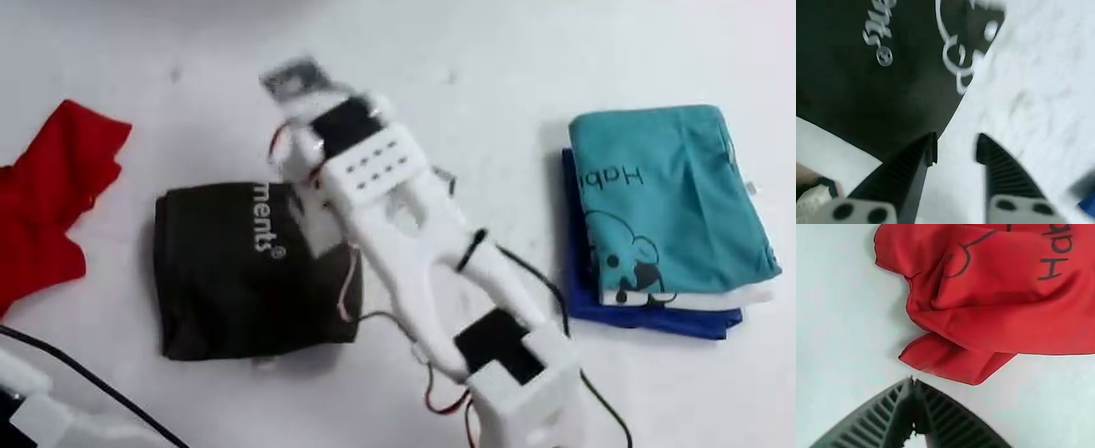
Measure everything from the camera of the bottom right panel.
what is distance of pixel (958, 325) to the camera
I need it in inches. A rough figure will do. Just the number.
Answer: 9
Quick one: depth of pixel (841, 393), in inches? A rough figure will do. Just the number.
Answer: 11
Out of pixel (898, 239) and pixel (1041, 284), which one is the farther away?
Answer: pixel (898, 239)
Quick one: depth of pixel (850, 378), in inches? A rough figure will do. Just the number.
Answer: 11
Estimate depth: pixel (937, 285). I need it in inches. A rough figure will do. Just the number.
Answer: 10
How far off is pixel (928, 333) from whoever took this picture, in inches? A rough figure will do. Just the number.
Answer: 11
